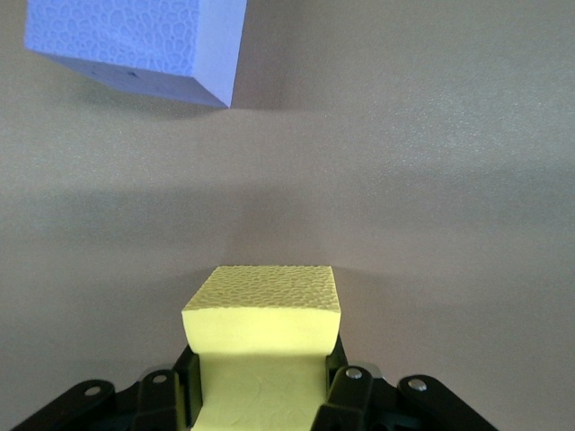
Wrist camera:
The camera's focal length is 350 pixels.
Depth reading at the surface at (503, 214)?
About 17.6 centimeters.
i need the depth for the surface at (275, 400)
About 12.8 centimeters.
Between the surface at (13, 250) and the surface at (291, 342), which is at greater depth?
The surface at (13, 250).
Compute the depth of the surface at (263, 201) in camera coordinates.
About 18.1 centimeters.
